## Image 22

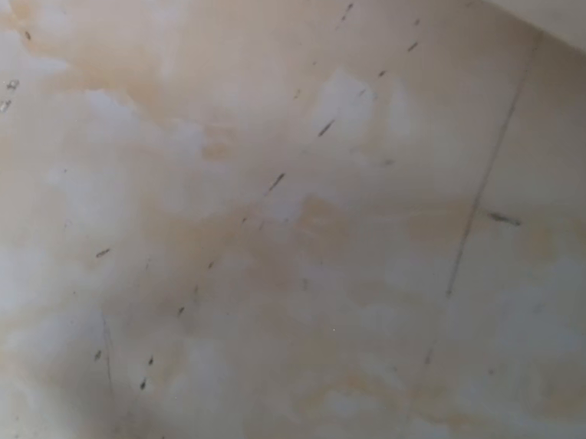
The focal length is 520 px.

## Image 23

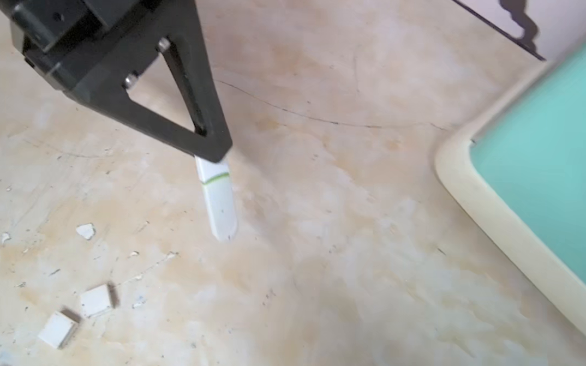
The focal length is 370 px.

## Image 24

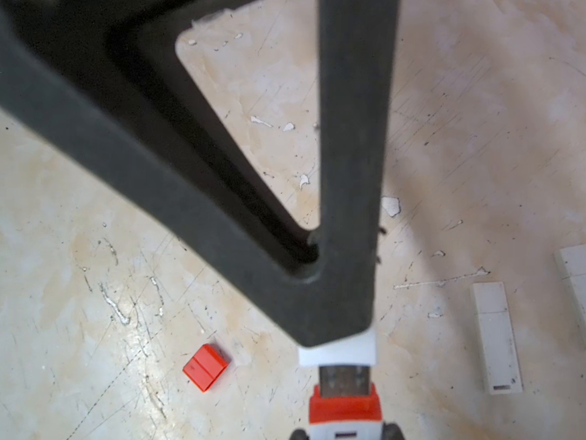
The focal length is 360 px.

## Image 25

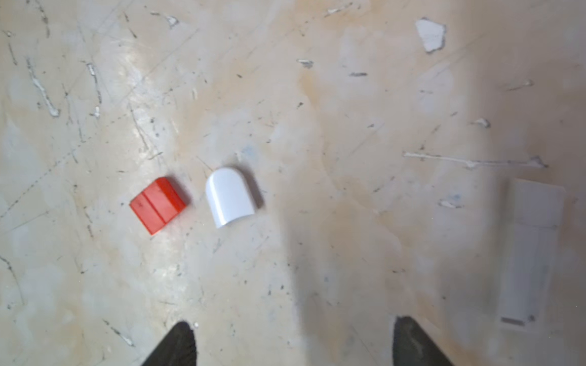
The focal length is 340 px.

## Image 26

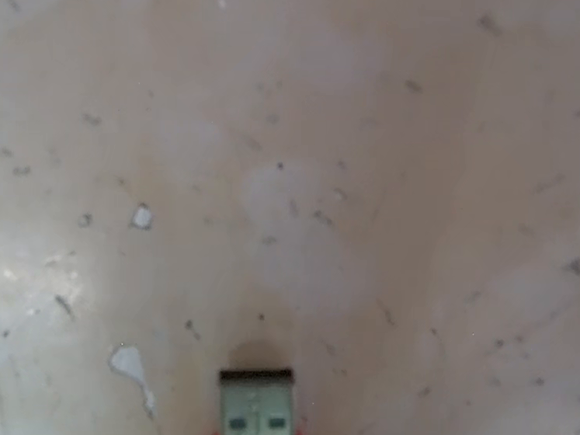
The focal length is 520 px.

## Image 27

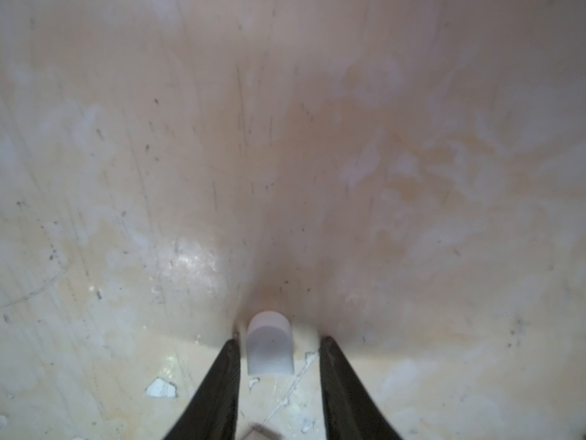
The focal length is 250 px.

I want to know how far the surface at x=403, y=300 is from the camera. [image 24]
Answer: Roughly 0.201 m
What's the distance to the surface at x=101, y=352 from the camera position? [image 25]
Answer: Roughly 0.159 m
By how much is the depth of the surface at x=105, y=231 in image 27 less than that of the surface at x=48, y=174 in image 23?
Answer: 0.189 m
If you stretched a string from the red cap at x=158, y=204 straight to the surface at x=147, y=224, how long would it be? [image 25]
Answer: Roughly 0.009 m
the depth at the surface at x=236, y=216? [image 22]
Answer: Roughly 0.128 m
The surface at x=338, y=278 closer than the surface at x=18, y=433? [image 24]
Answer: Yes
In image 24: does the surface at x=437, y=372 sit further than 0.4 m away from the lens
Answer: No
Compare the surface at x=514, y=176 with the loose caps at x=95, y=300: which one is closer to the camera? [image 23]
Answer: The loose caps at x=95, y=300
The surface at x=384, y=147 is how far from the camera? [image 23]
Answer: Roughly 0.337 m
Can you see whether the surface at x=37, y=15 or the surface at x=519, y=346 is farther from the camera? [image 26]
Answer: The surface at x=519, y=346
